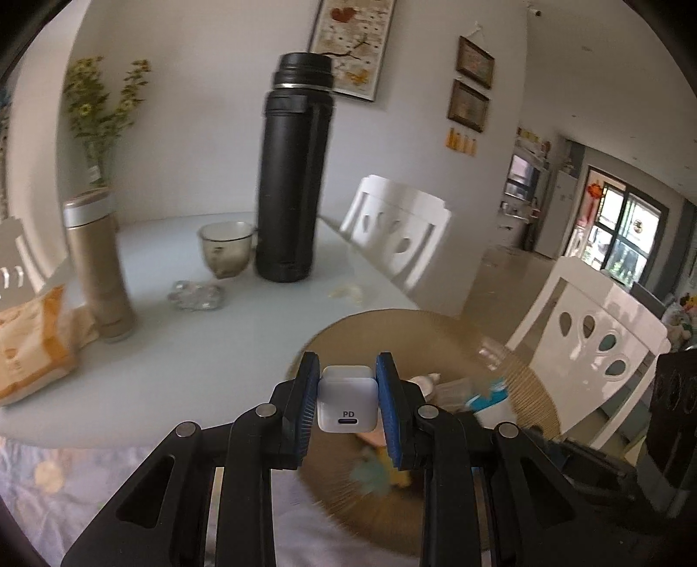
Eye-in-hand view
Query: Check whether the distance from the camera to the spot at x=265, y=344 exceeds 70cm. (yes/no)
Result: no
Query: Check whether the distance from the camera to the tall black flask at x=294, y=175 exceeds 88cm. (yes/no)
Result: no
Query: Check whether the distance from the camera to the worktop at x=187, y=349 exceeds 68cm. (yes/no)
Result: no
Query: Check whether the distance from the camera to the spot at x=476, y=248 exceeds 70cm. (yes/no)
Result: yes
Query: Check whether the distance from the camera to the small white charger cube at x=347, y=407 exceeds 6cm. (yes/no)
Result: yes
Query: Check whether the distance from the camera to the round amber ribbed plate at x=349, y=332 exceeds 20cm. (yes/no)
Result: yes
